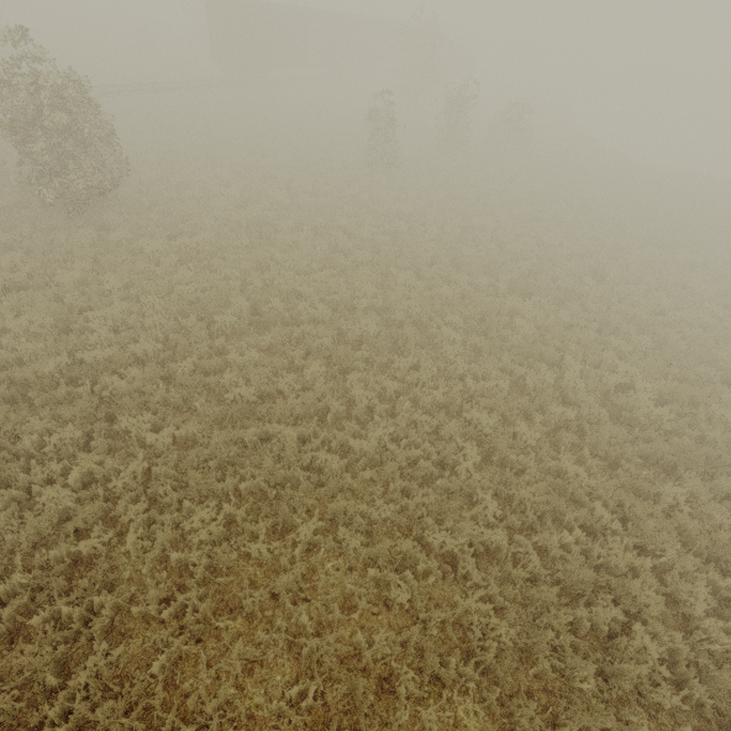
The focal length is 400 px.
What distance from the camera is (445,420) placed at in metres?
8.35

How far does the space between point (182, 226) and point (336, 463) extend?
10.3 m

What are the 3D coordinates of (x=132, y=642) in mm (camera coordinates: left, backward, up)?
(3040, -5216, -3614)

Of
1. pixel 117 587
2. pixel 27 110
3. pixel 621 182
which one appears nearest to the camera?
pixel 117 587

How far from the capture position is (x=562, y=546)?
6.98 meters

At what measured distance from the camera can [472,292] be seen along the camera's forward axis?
1226 centimetres

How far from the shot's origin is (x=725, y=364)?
11.0m

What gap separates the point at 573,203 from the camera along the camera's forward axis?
20.0 m

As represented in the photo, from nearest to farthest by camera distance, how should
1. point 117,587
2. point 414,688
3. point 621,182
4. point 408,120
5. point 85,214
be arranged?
point 414,688
point 117,587
point 85,214
point 621,182
point 408,120

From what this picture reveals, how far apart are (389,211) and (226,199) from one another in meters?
6.48

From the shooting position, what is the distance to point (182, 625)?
542 centimetres

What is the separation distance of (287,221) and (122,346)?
24.8 ft

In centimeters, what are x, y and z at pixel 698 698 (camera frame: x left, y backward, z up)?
(-454, -550, -454)

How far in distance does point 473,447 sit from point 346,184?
48.1ft

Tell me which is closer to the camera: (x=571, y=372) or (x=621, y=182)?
(x=571, y=372)

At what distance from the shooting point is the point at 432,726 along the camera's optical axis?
4782 mm

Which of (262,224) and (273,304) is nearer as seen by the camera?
(273,304)

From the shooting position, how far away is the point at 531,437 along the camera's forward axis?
27.0ft

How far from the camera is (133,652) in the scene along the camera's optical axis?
5.15 metres

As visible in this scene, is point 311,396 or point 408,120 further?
point 408,120
